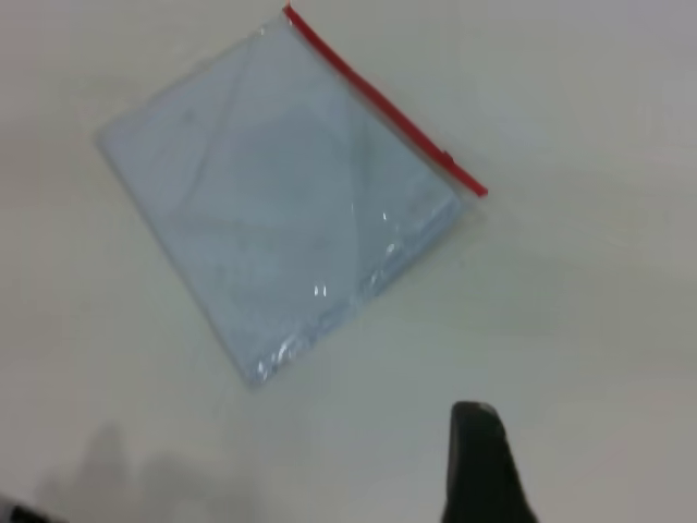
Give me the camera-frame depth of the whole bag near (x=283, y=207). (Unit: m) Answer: Roughly 0.564 metres.
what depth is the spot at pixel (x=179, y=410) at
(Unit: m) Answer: The spot at pixel (x=179, y=410) sits about 0.507 metres away.
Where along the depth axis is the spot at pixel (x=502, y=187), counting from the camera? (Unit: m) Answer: Close to 0.528 metres.
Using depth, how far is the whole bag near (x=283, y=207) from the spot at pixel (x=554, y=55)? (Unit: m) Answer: My estimate is 0.269 metres.
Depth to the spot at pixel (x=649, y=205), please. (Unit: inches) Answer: Roughly 19.6 inches from the viewpoint.
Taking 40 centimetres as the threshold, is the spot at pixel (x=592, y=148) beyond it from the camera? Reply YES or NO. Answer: YES
